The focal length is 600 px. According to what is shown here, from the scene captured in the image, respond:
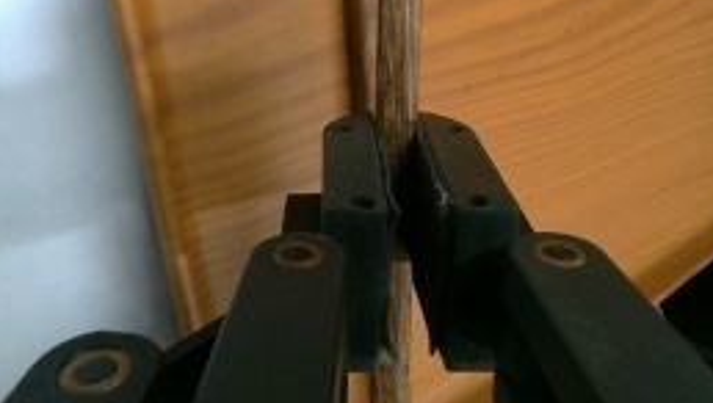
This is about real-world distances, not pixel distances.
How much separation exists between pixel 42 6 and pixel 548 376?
0.303ft

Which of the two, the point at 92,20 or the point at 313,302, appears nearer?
the point at 313,302

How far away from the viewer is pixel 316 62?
0.125m

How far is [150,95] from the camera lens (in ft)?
0.315

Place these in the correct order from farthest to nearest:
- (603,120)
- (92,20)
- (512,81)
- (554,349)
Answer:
(603,120) > (512,81) > (92,20) > (554,349)

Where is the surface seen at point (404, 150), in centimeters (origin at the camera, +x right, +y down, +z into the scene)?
(0.8, -0.8, 9.7)

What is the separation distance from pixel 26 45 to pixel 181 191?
3.5 cm

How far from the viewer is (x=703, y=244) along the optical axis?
24.7cm

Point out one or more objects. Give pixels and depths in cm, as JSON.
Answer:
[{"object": "wooden tray", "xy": [623, 42], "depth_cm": 19.7}]

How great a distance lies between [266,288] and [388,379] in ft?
0.135

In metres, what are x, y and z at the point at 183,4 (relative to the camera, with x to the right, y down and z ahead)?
(-0.031, -0.036, 0.106)

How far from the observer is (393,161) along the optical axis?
9.7cm

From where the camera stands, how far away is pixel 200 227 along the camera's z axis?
0.114 meters

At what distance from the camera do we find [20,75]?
0.094m

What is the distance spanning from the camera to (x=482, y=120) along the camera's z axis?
15.7 cm

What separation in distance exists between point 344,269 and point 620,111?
163mm

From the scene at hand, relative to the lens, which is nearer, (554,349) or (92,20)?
(554,349)

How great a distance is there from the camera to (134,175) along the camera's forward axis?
0.108m
